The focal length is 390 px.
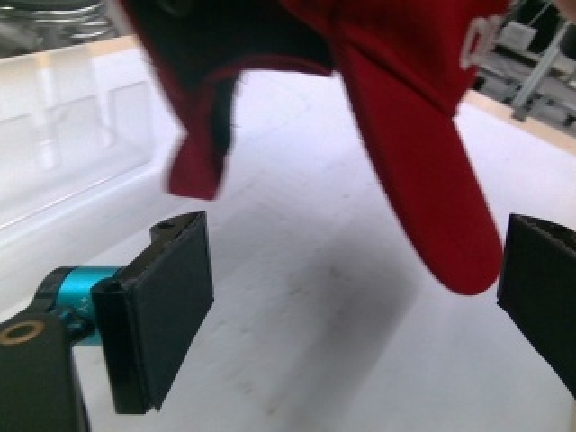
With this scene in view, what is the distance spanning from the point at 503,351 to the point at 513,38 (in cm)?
326.7

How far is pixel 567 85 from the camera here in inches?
115.73

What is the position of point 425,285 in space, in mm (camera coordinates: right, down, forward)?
(99, 49, 272)

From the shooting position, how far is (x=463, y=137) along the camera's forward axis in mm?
444

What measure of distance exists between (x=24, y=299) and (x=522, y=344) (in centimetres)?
30.3

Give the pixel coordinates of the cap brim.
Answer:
[425, 189]

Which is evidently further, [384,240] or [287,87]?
[287,87]

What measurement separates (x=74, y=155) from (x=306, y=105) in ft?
0.80

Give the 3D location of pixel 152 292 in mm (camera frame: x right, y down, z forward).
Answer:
(-25, 14, 75)

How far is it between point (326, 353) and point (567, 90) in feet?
11.61

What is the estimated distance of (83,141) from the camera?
10.24 inches

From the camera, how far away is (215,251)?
0.26 metres

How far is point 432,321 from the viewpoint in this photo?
0.825ft

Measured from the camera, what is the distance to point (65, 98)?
0.994 feet

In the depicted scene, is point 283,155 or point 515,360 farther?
point 283,155

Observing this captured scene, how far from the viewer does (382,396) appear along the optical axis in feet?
0.69

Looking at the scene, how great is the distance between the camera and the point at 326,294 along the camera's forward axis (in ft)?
0.83

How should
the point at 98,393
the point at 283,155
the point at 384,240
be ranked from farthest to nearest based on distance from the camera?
the point at 283,155, the point at 384,240, the point at 98,393
